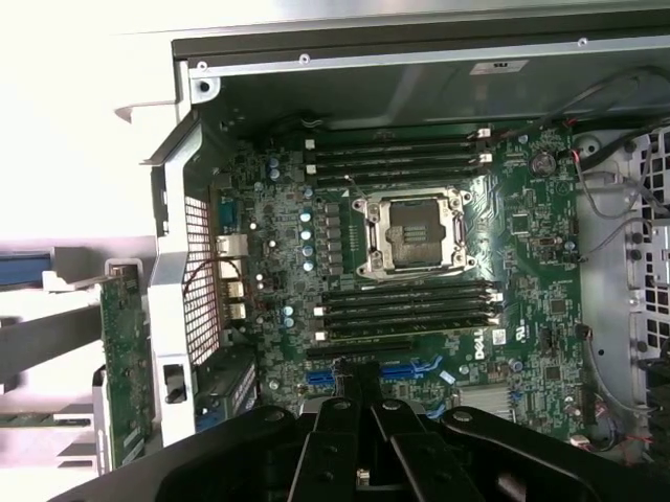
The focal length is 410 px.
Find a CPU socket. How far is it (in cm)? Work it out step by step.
Location: (415, 235)
Endpoints: (366, 237), (463, 230)
Span in the image = sqrt((463 - 366)^2 + (237 - 230)^2) = 97 px
Real span: about 8.3 cm
Distance from the camera = focal length * real span / span in the image = 410 * 8.3 / 97 = 35.1 cm
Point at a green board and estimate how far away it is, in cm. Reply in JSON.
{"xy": [519, 213], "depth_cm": 35.2}
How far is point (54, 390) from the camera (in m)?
0.365
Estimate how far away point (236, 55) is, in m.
0.198
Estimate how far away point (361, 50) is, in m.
0.199
